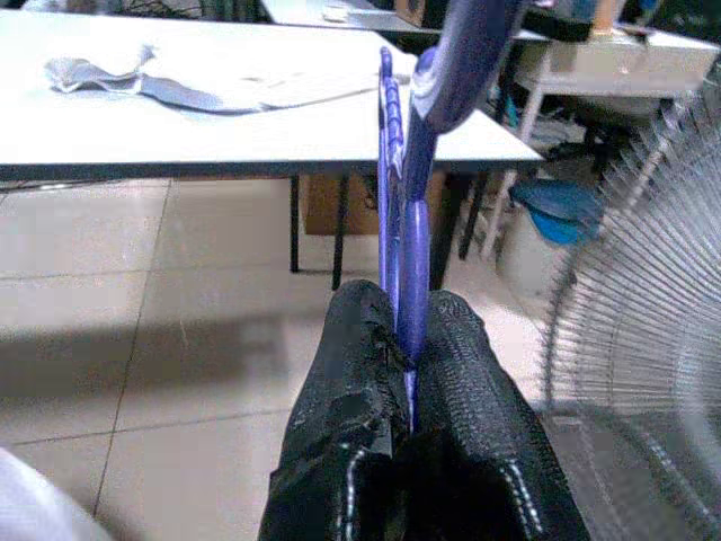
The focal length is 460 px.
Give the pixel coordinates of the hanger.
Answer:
(401, 169)

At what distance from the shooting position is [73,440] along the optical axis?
0.928 meters

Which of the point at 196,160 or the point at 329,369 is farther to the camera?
the point at 196,160

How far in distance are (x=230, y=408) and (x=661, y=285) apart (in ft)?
3.115

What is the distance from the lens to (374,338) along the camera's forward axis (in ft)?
0.228

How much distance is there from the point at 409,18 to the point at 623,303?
108.0 cm

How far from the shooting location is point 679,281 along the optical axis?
22.0cm

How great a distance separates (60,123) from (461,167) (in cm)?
41.2

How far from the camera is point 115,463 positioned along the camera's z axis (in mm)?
898

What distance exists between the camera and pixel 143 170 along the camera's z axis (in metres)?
0.412

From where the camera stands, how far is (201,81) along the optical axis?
0.497 meters

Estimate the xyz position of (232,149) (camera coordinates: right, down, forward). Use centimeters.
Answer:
(-12.2, -11.4, 44.5)

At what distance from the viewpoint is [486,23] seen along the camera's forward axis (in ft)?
0.156

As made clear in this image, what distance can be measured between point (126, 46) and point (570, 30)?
984mm

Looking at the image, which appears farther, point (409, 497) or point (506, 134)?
point (506, 134)

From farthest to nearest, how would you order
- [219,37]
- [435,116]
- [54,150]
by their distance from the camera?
[219,37], [54,150], [435,116]

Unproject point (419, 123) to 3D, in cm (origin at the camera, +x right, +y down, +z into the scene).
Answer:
(0.8, -1.9, 6.0)

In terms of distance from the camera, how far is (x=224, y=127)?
0.483 m
